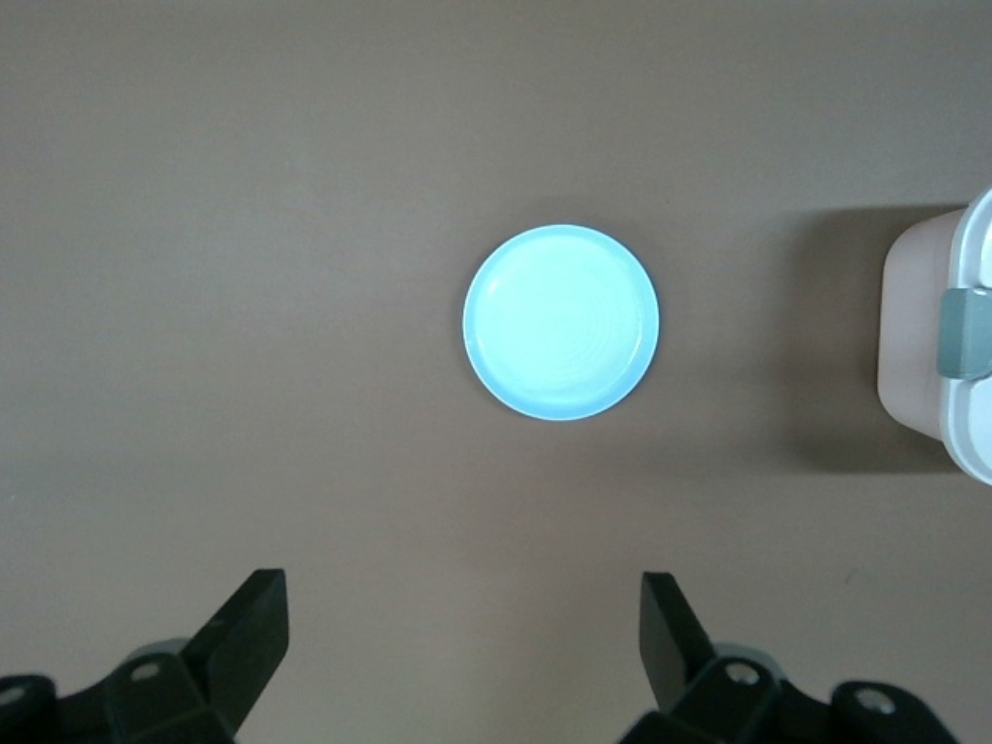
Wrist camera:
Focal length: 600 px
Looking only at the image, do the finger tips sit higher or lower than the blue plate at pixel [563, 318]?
The finger tips are lower in the image.
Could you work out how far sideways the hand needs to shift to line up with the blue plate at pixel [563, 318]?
Close to 7.0cm to the right.
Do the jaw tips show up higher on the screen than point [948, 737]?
Yes.
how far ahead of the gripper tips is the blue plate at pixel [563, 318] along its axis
Something like 42.6cm.
